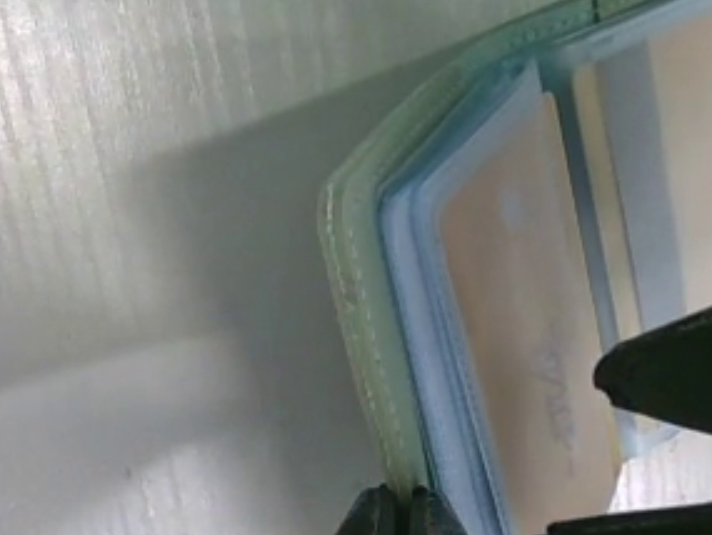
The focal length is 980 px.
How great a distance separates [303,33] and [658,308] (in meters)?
0.10

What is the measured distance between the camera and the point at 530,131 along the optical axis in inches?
6.90

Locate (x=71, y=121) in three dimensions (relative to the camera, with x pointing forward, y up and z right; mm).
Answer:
(148, 21, -41)

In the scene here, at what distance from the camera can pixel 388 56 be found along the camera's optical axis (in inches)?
6.86

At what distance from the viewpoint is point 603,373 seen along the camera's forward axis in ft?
0.58

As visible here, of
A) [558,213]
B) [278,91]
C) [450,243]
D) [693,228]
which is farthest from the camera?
[693,228]

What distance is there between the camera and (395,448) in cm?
14.0

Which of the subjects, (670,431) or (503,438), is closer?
(503,438)

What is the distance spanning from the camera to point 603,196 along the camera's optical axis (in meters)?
0.20

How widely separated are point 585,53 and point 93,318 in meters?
0.10

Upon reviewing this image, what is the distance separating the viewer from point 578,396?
18.8 centimetres

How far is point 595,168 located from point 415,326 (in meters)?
0.07

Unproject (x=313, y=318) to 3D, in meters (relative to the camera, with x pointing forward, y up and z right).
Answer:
(0.175, -0.009, -0.007)

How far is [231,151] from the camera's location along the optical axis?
16.2 cm

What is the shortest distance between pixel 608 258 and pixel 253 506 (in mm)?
87

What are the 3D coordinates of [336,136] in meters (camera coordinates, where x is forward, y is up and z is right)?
(0.172, 0.022, -0.003)

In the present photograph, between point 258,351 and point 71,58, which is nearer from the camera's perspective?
point 71,58

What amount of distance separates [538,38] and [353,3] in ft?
0.13

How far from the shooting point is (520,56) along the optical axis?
7.20 inches

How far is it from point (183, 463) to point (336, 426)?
30mm

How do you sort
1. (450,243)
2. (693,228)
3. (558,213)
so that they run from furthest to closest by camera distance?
(693,228) → (558,213) → (450,243)

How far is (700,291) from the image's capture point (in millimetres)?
218

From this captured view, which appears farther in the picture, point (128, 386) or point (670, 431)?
point (670, 431)
